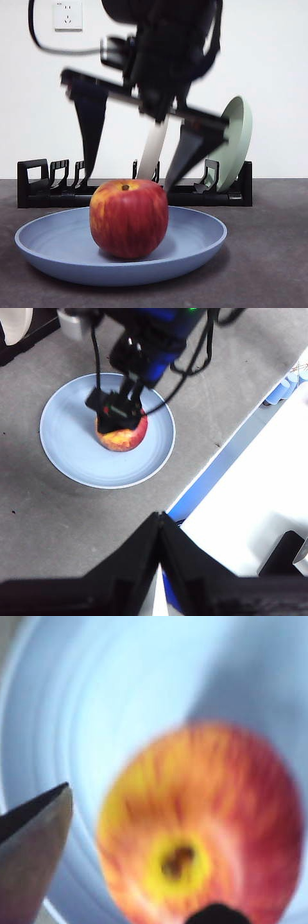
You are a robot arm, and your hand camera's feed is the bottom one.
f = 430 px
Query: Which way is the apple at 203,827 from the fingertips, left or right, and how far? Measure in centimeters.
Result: left: 0.2 cm
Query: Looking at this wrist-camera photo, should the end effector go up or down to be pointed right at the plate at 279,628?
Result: up
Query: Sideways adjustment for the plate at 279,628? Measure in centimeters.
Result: right: 2.9 cm
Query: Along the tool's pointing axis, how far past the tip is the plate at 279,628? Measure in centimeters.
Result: about 6.4 cm
